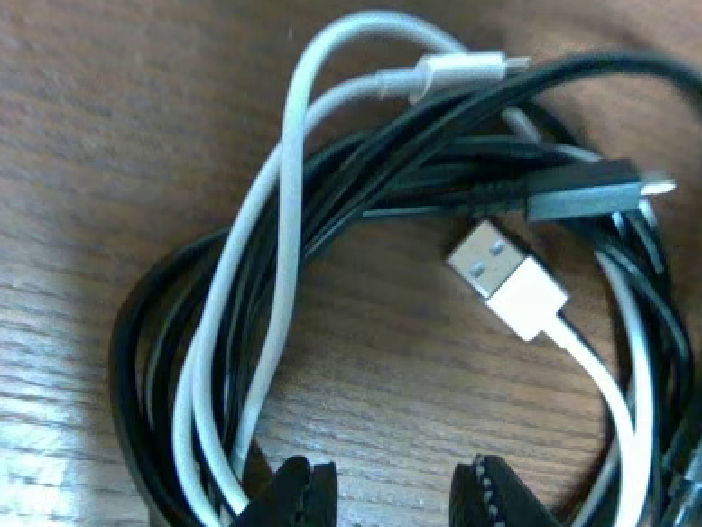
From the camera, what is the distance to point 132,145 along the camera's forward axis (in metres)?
0.110

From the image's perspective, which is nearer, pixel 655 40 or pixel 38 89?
pixel 38 89

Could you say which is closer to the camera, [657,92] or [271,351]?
[271,351]

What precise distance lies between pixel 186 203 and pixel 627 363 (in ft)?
0.343

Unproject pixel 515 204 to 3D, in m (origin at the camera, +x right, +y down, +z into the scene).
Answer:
(0.032, -0.012, 0.114)

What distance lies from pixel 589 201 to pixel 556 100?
3.0 cm

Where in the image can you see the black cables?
(148,363)

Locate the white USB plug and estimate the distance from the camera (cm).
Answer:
(509, 280), 12.1 cm

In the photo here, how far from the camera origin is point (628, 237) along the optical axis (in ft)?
0.408

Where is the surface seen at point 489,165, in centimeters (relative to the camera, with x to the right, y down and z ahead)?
(2.8, -2.0, 11.5)

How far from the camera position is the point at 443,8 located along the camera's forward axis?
0.393 feet

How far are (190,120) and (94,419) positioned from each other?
5.9cm

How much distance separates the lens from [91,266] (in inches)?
4.34

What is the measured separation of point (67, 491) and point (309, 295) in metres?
0.058

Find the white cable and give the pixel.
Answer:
[266, 300]

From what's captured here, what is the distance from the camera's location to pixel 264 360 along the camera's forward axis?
11.0cm

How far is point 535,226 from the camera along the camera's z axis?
12.7 centimetres

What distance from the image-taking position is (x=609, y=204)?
10.8cm

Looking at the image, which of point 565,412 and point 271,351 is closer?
point 271,351

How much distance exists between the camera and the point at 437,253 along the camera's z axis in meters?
0.123

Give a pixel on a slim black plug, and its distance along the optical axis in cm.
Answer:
[598,186], 10.6 cm
